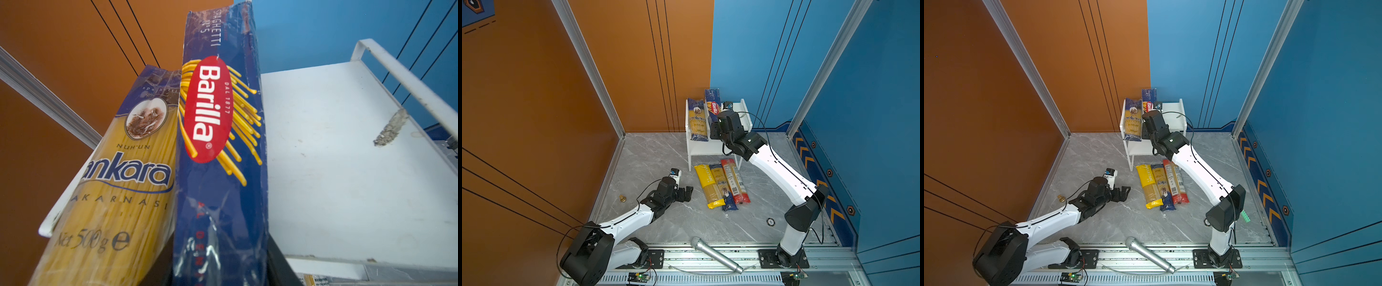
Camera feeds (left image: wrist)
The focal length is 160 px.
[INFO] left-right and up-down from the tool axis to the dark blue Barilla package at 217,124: Left 0.4 cm and up 5.8 cm
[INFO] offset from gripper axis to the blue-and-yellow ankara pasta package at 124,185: Left 7.4 cm and up 0.7 cm
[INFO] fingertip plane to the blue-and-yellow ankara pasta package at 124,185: 2.8 cm
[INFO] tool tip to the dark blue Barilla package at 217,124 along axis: 1.2 cm
